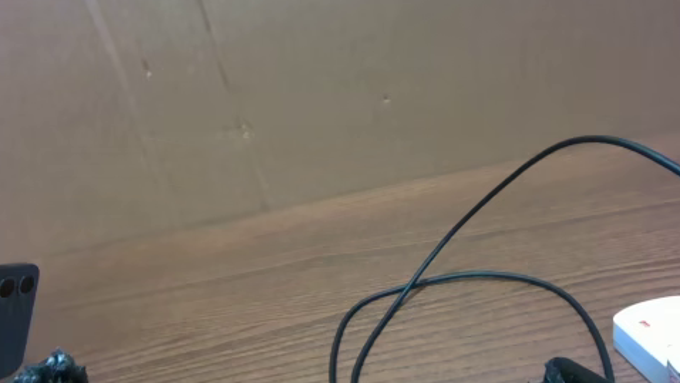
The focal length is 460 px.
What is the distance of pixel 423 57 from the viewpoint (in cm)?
56.9

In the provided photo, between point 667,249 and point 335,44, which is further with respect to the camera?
point 335,44

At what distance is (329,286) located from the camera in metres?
0.449

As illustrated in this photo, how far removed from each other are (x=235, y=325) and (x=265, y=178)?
10.16 inches

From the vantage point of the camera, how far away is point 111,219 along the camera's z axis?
2.243ft

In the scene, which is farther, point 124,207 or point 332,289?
point 124,207

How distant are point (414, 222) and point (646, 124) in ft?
1.043

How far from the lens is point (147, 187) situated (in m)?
0.659

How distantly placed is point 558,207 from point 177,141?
0.479m

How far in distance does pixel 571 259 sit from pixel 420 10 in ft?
1.066

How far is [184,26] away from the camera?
0.573 meters

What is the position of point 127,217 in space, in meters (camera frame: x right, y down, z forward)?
(-0.321, 0.039, 0.680)

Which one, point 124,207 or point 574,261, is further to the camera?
point 124,207

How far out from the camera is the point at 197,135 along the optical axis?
62.6 cm

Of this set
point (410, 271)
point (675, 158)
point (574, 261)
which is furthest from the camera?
point (675, 158)

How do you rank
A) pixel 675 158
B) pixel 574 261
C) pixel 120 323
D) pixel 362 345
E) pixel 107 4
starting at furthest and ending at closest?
pixel 107 4
pixel 675 158
pixel 120 323
pixel 574 261
pixel 362 345

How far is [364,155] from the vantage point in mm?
620

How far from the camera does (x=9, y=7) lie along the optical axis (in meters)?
0.576

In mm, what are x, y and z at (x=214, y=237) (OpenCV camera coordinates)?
(-173, 63, 623)

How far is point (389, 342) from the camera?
0.360 meters

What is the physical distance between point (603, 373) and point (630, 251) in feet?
0.464

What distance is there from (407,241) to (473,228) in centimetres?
6.8

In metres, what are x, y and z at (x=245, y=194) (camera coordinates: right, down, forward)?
(-0.135, 0.004, 0.653)
